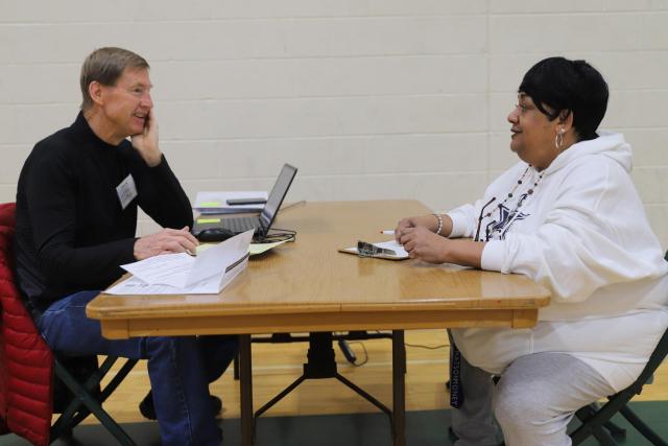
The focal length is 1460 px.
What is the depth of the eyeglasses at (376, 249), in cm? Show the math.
Opposite edges: (356, 247), (396, 253)
Actual size ~ 9.6 cm
Apparent size = sqrt((396 - 356)**2 + (253 - 247)**2) = 40 px
Depth = focal length * actual size / apparent size = 1460 * 9.6 / 40 = 350.4 cm
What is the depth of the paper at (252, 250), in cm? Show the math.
Opposite edges: (196, 248), (284, 243)
Actual size ~ 21.0 cm
Apparent size = sqrt((284 - 196)**2 + (248 - 243)**2) = 88 px
Depth = focal length * actual size / apparent size = 1460 * 21.0 / 88 = 348.4 cm
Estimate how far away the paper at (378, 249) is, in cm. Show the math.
Opposite edges: (339, 251), (407, 251)
Actual size ~ 16.2 cm
Apparent size = 407 - 339 = 68 px
Depth = focal length * actual size / apparent size = 1460 * 16.2 / 68 = 347.8 cm
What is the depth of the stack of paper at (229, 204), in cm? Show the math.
Opposite edges: (194, 202), (265, 202)
Actual size ~ 21.5 cm
Apparent size = 265 - 194 = 71 px
Depth = focal length * actual size / apparent size = 1460 * 21.5 / 71 = 442.1 cm
